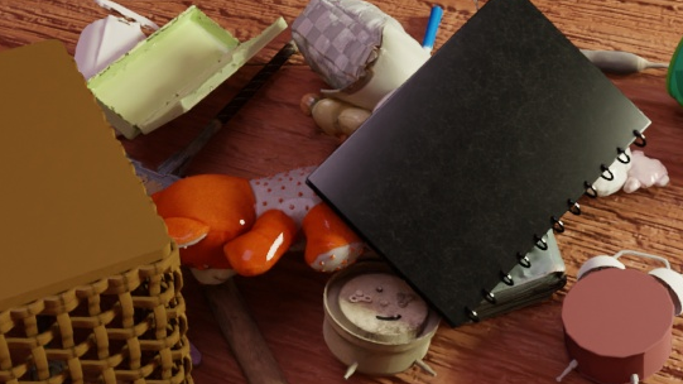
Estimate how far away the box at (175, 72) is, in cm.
110.6
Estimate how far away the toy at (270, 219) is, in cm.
94.2
